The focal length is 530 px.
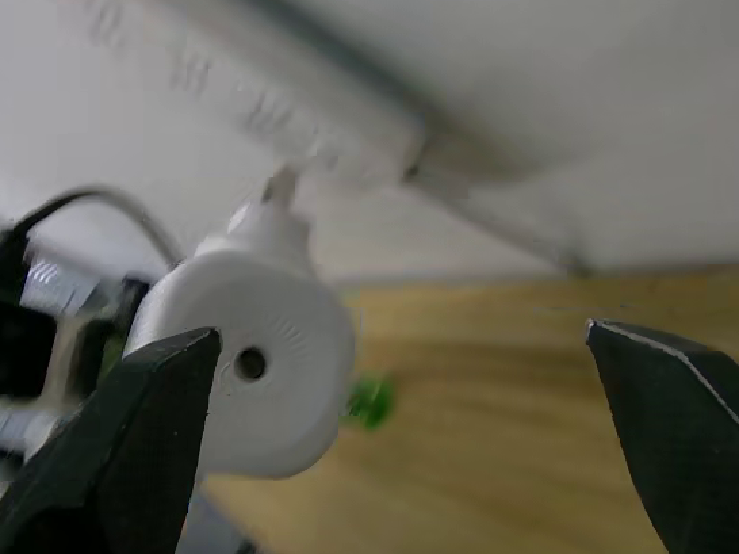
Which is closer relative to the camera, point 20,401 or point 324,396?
point 324,396

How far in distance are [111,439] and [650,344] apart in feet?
0.259

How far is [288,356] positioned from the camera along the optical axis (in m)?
0.146

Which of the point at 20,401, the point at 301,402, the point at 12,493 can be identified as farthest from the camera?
the point at 20,401

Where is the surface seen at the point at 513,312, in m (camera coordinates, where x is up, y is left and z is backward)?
(-0.029, -0.116, -0.427)

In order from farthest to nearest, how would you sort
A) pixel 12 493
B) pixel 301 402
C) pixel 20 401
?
pixel 20 401, pixel 301 402, pixel 12 493

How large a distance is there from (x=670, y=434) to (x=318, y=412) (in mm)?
91

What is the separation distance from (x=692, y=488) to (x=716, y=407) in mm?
12

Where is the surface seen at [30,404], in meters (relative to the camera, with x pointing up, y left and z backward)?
(-0.054, 0.143, -0.217)

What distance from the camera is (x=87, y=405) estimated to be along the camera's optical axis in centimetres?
6.9

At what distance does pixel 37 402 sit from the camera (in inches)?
8.60

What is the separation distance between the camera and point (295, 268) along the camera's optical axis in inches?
5.85

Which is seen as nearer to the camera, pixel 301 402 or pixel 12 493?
pixel 12 493

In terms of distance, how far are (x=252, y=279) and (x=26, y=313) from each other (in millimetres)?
134

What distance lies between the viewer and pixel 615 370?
9.5 cm

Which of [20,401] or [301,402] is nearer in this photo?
[301,402]

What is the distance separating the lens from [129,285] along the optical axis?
9.90 inches

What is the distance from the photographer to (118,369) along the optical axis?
3.05 inches

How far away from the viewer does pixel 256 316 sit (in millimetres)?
143

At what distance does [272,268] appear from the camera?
14.4 cm

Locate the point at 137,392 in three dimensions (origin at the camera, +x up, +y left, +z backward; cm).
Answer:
(-1.5, 3.1, -7.0)

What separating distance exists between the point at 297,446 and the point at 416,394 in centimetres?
34.9
